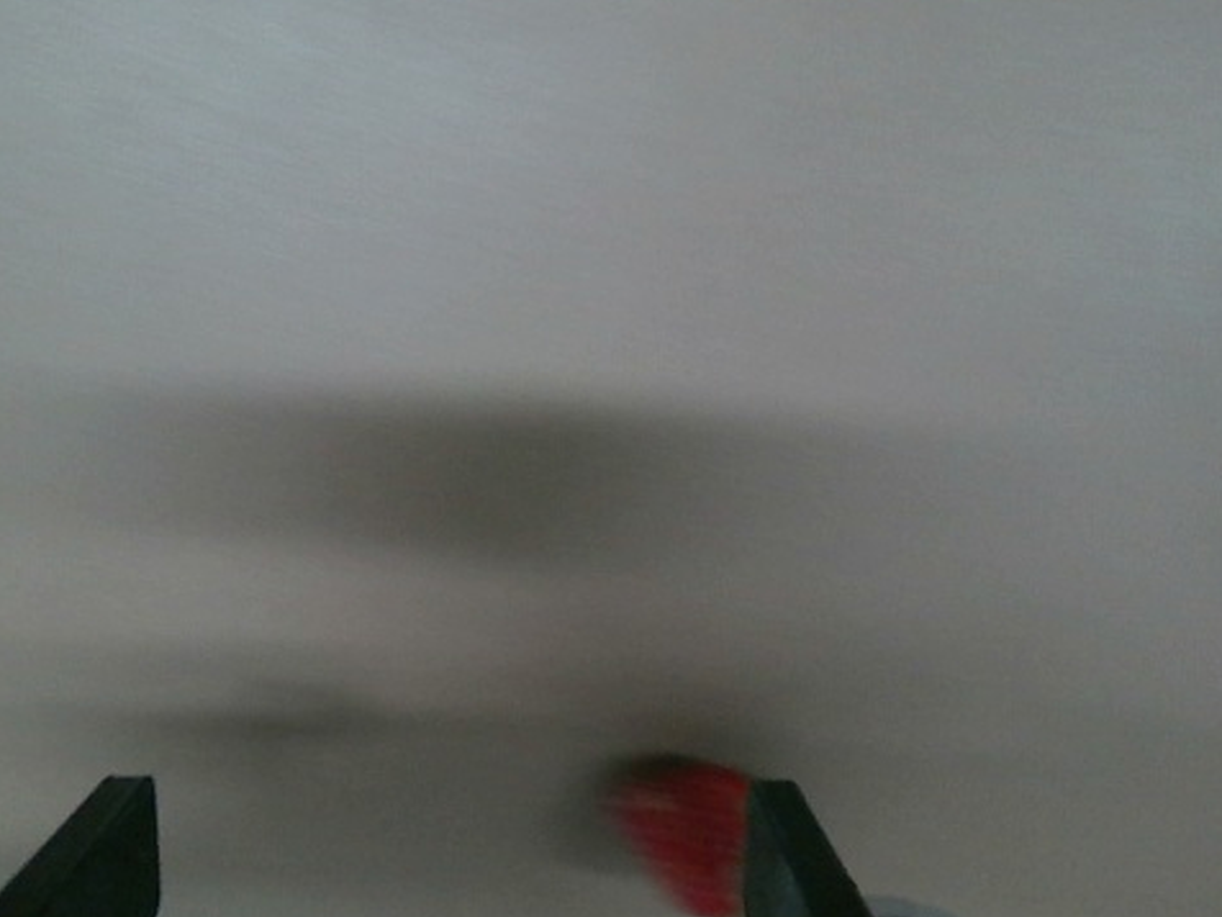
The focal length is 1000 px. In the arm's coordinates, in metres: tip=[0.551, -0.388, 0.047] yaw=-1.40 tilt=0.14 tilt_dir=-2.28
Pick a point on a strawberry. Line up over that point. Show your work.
Strawberry: pixel (676, 810)
Spot straight below the gripper: (447, 671)
Gap right in the image ≈ 0.048 m
Gap up in the image ≈ -0.031 m
Image right, in the arm's axes = (cos(yaw), sin(yaw)) = (cos(-1.40), sin(-1.40)) = (0.170, -0.985)
Image up, in the arm's axes = (-sin(yaw), cos(yaw)) = (0.985, 0.170)
Move = gap right · image right + gap up · image up = 0.048 · (0.170, -0.985) + (-0.031) · (0.985, 0.170) = (-0.022, -0.053) m
Target = tip + move = (0.551, -0.388) + (-0.022, -0.053) = (0.529, -0.441) m
Length of the move = √((-0.022)² + (-0.053)²) = 0.057 m
Lined up before moving (within 0.02 m)? 0.057 ≥ 0.02, so no
